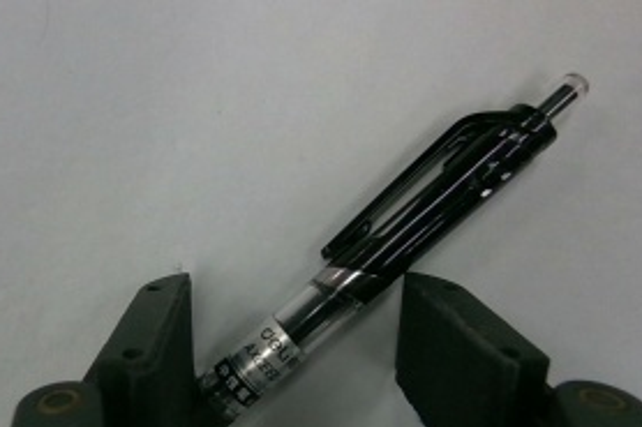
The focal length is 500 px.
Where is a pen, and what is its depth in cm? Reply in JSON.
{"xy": [488, 144], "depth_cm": 9.8}
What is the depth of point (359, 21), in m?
0.104
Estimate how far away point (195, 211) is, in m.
0.107
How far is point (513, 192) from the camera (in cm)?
10.4
